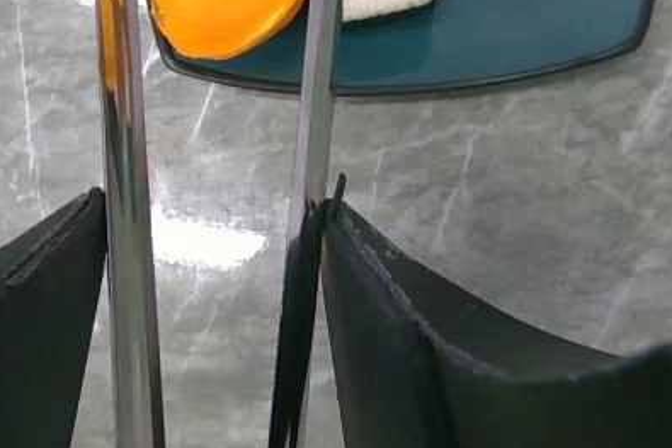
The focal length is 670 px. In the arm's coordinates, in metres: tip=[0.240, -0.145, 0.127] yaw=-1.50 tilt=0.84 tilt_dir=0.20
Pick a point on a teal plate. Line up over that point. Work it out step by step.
Teal plate: pixel (538, 0)
Going straight down, the gripper lands at: (267, 163)
Error right in the picture ≈ 0.096 m
Error up in the picture ≈ 0.060 m
Picture right, in the arm's axes = (cos(yaw), sin(yaw)) = (cos(-1.50), sin(-1.50)) = (0.071, -0.997)
Picture up, in the arm's axes = (-sin(yaw), cos(yaw)) = (0.997, 0.071)
Move = error right · picture right + error up · picture up = 0.096 · (0.071, -0.997) + 0.060 · (0.997, 0.071) = (0.067, -0.091) m
Goal = tip + move = (0.240, -0.145) + (0.067, -0.091) = (0.307, -0.236) m
Distance to move = √(0.067² + (-0.091)²) = 0.113 m
Lined up before moving (within 0.02 m)? 0.113 ≥ 0.02, so no
